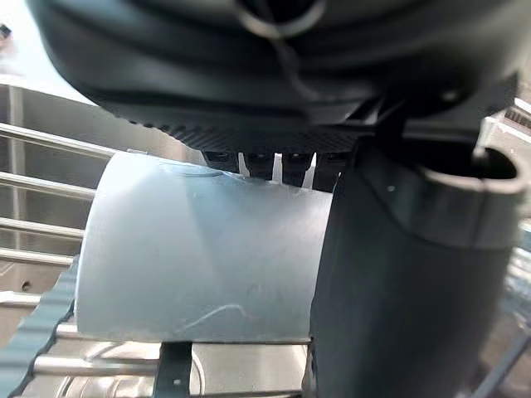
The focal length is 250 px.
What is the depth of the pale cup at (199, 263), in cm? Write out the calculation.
Real size ≈ 5.7 cm
Edges: (187, 341), (215, 170)
Size in pixels = √((215 − 187)² + (341 − 170)²) = 173 px
Depth = focal length × real size ÷ size in pixels = 250 × 5.7 ÷ 173 = 8.2 cm
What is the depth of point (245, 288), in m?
0.08
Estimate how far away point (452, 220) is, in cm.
4.3
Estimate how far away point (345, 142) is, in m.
0.07
